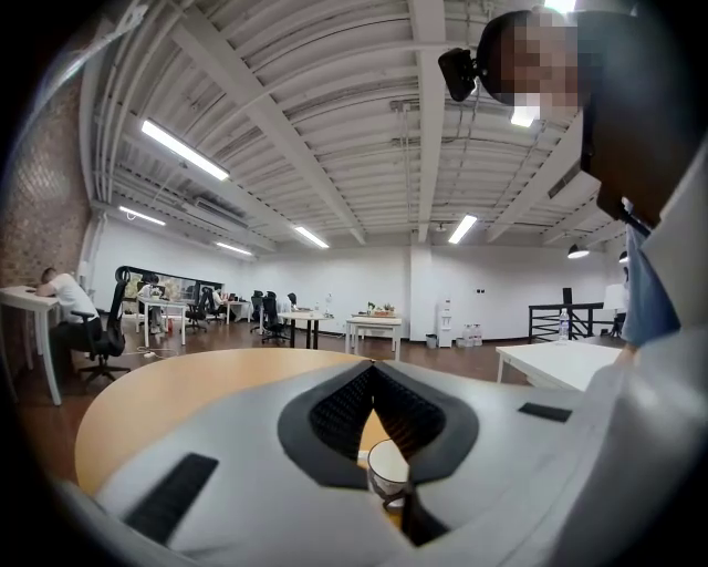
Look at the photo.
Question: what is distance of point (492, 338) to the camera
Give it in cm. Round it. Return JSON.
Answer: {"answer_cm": 363}

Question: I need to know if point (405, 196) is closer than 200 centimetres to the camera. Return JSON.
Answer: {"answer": false}

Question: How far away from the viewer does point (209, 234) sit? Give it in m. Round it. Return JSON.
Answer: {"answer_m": 3.98}

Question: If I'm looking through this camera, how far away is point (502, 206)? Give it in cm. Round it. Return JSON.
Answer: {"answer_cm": 260}

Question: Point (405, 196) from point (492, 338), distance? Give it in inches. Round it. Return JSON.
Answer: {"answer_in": 164}

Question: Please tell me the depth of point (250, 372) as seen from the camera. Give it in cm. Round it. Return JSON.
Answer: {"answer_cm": 50}

